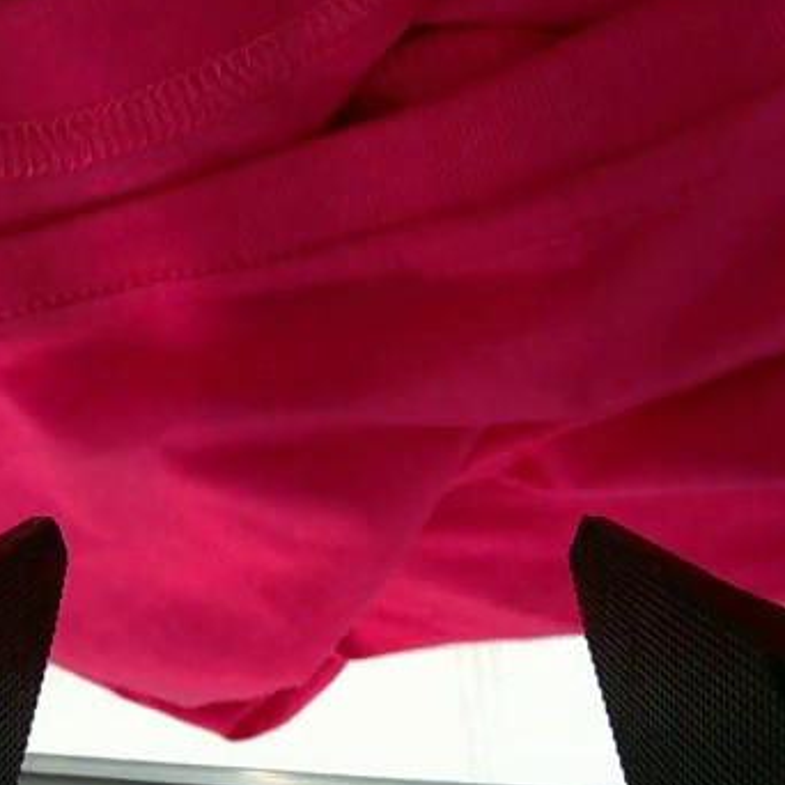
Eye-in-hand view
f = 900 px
Looking down the gripper's axis, the fingertips are behind the t-shirt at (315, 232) by 3.5 cm.
To be in line with the t-shirt, the fingertips should slide 0.1 cm to the right.
